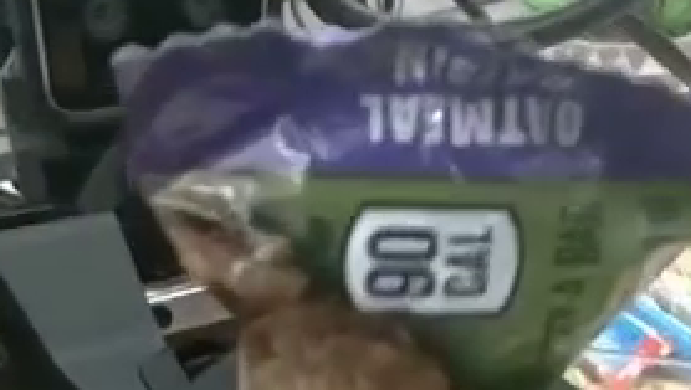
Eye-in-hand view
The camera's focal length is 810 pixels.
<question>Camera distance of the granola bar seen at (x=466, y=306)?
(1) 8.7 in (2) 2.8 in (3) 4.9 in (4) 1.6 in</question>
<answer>2</answer>
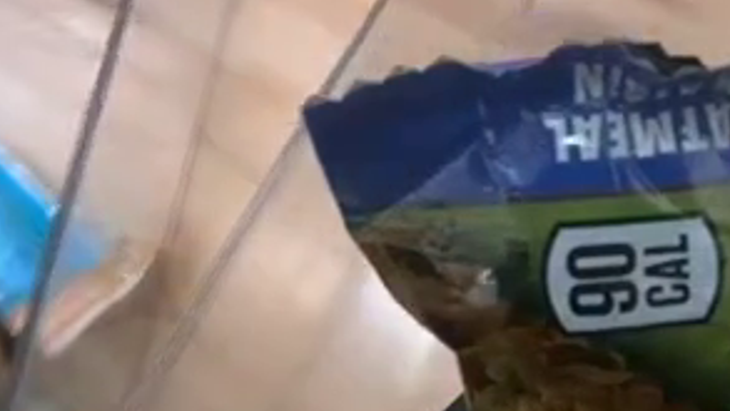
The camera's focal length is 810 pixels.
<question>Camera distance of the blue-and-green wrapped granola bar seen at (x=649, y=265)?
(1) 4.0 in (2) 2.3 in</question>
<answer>2</answer>
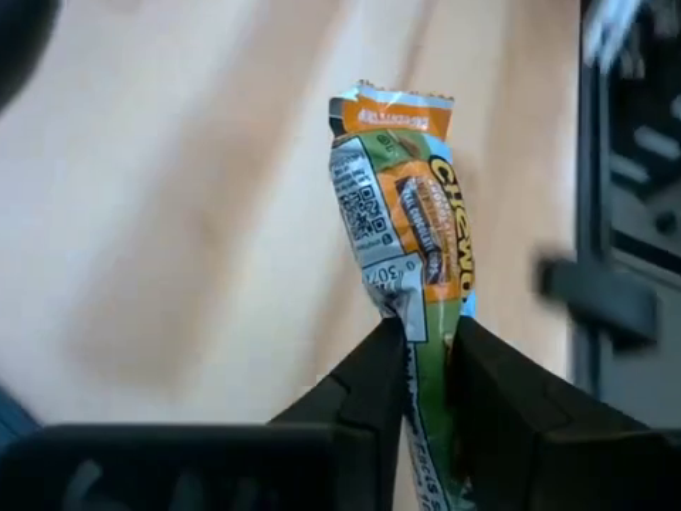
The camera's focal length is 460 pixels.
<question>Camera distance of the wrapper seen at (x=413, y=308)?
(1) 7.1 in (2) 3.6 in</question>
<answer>2</answer>
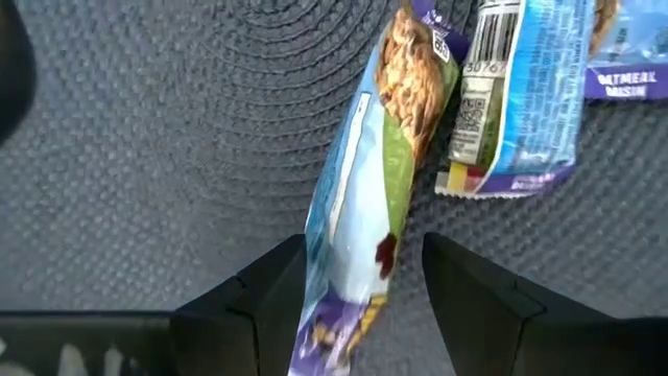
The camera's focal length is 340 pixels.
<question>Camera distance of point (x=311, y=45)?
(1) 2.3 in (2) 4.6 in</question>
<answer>2</answer>
